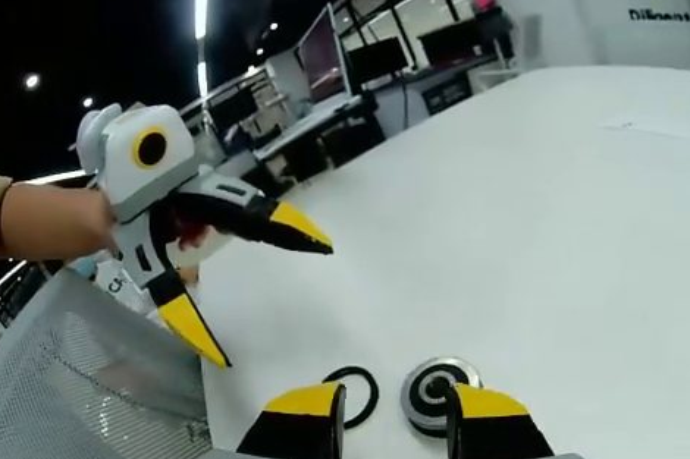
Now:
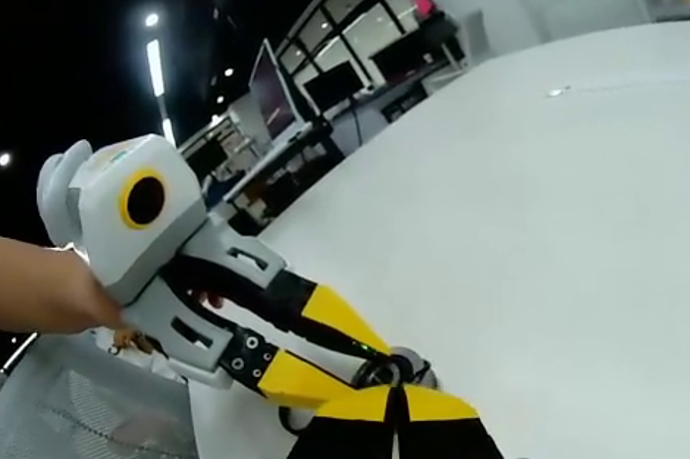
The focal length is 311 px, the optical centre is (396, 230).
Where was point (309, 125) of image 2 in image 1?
[357, 99]
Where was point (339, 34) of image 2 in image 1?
[391, 8]
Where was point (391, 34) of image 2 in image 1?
[443, 18]
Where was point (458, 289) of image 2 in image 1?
[507, 309]
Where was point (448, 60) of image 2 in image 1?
[497, 56]
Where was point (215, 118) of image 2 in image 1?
[251, 68]
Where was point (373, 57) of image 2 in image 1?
[421, 38]
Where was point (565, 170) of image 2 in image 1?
[616, 213]
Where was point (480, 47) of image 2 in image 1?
[533, 52]
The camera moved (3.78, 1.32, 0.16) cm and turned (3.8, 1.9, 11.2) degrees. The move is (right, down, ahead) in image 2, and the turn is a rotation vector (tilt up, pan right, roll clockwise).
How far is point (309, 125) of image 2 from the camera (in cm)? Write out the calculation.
In image 1: (357, 99)
Lens distortion: too large to triangulate
Estimated depth ~ 64.8 cm
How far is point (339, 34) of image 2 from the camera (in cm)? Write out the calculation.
In image 1: (391, 8)
Lens distortion: too large to triangulate
Estimated depth ~ 339.0 cm
